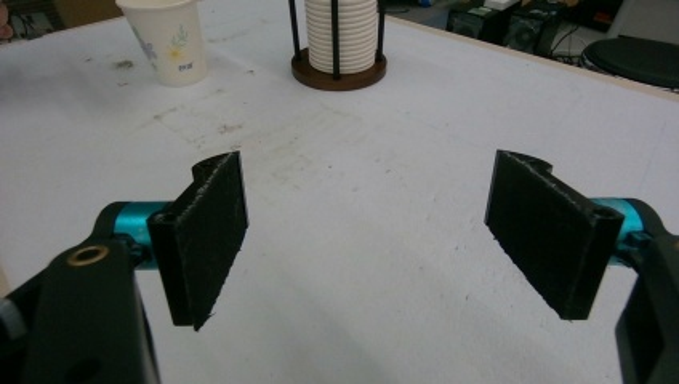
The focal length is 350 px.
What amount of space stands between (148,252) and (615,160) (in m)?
0.330

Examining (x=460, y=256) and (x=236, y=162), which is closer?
(x=236, y=162)

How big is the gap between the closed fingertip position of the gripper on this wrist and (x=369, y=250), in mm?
105

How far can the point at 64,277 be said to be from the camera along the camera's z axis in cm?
6.1

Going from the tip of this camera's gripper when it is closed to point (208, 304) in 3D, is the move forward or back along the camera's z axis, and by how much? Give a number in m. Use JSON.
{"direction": "back", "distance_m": 0.031}

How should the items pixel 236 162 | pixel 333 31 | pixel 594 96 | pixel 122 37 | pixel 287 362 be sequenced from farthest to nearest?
1. pixel 122 37
2. pixel 594 96
3. pixel 333 31
4. pixel 287 362
5. pixel 236 162

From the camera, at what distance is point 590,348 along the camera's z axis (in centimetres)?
16.9

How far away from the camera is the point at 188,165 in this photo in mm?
273

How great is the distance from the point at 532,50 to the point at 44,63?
6.006ft

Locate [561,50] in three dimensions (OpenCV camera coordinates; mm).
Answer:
(1166, -741, 1810)

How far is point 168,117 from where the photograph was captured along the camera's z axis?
326mm

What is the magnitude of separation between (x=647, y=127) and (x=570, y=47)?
193.2 centimetres

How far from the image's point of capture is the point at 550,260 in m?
0.081

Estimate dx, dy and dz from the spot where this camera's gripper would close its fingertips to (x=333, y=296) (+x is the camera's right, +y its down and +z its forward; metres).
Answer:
(-0.012, 0.051, 0.078)

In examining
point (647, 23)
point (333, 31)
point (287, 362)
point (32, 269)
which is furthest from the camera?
point (647, 23)

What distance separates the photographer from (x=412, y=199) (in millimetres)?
244

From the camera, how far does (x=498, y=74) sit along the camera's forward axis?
385mm

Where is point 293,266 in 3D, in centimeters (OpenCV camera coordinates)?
(-2.6, 4.4, 20.4)

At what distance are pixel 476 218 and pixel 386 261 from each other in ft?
0.234

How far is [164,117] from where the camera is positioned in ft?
1.069

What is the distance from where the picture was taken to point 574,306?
7.5cm

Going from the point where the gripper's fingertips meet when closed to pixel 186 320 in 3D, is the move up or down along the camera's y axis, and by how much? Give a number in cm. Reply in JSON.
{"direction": "down", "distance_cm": 2.1}

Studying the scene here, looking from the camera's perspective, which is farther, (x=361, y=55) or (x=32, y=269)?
(x=361, y=55)

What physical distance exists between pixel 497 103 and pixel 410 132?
4.12 inches

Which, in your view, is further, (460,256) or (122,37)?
(122,37)

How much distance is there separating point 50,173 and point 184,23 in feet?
0.592

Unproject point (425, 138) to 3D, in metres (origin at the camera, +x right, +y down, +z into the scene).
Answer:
(0.074, -0.045, 0.297)
